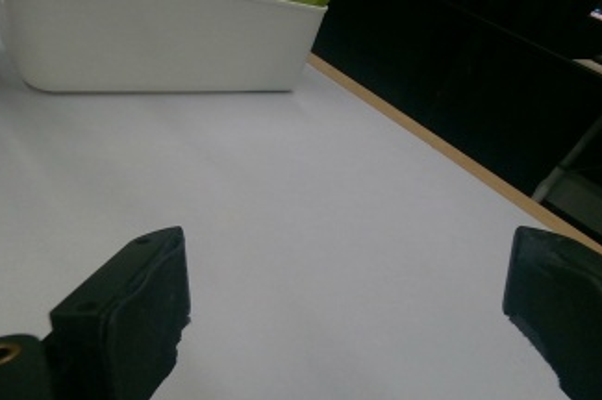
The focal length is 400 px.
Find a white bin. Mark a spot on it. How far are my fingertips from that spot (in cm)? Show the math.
Where the fingertips would meet: at (342, 245), depth ≈ 11.2 cm
White bin: at (86, 45), depth ≈ 29.4 cm
Forward = object depth − fingertip depth = 29.4 − 11.2 = 18.2 cm
Right of the fingertips ≈ -17.4 cm
Down from the fingertips ≈ -13.7 cm
Straight-line distance = √(forward² + right² + down²) = √(18.2² + (-17.4)² + (-13.7)²) = 28.7 cm
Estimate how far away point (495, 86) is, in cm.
162.6
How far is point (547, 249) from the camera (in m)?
0.082
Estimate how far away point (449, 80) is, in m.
1.521
